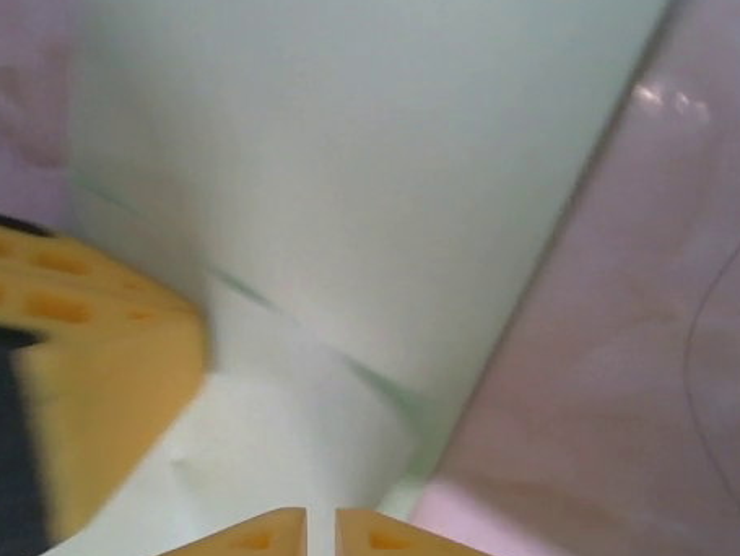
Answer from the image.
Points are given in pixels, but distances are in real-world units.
**Find the distance between pixel <12, 402> and pixel <65, 340>.**
Approx. 1.1 cm.

**How far back from the lens is pixel <12, 402>?**
Approx. 8.0 cm.

**Need depth of pixel <648, 490> from the camera.**
Approx. 8.5 cm.

**In this image, which is closer: pixel <21, 171> or pixel <10, 314>?**
Pixel <10, 314>.

**Distance from camera: which is greater, pixel <519, 477> or pixel <21, 236>?**
Pixel <21, 236>.

**Please report the distance between the lens and pixel <65, 340>.**
Approx. 8.8 cm.

